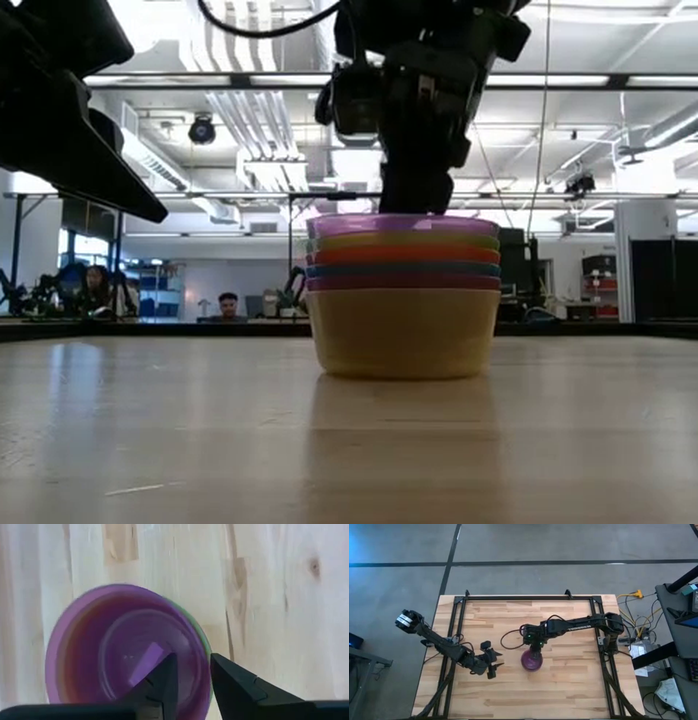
Tell the distance of the fingers tips to the purple bowl at pixel (122, 658). Answer in a sentence.
=> The gap is 6.4 cm.
